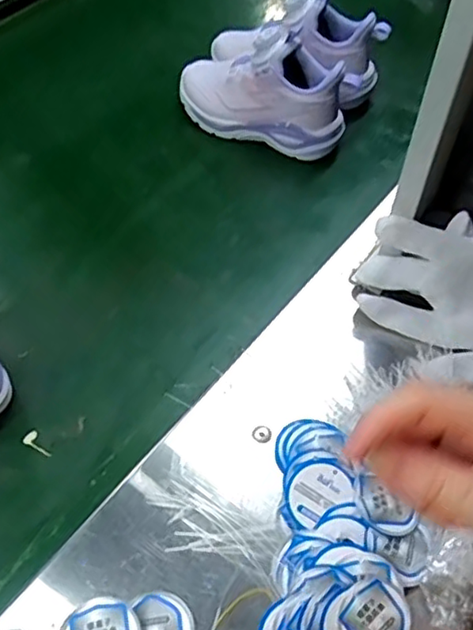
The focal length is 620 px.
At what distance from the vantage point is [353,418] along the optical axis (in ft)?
1.52

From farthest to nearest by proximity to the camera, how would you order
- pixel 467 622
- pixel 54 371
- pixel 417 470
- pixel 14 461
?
pixel 54 371 → pixel 14 461 → pixel 467 622 → pixel 417 470

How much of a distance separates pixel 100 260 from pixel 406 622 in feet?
1.29

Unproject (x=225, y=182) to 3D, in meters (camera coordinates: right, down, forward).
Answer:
(-0.012, -0.135, 0.656)

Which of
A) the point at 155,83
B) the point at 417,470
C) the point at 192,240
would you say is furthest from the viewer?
the point at 155,83

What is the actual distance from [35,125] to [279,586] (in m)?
0.55

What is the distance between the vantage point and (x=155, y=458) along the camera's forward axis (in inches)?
17.26

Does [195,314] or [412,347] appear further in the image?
[195,314]

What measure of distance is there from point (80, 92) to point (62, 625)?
61.6cm

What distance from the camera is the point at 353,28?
0.72 metres

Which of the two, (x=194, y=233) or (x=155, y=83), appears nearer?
(x=194, y=233)

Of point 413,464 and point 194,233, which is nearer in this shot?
point 413,464

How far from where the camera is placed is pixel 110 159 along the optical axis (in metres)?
0.69

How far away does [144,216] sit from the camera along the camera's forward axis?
621 millimetres

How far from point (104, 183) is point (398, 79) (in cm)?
39.2

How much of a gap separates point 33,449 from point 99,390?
68 mm

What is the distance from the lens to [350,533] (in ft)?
1.29

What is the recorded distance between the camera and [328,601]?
1.179 feet

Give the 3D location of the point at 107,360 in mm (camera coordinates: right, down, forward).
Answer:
(-108, 39, 521)

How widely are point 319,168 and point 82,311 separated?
1.023ft

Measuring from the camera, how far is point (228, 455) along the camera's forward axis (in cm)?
44.5

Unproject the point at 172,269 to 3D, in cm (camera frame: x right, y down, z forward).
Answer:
(-5.9, -4.1, 58.0)

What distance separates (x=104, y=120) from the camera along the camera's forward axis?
770 mm
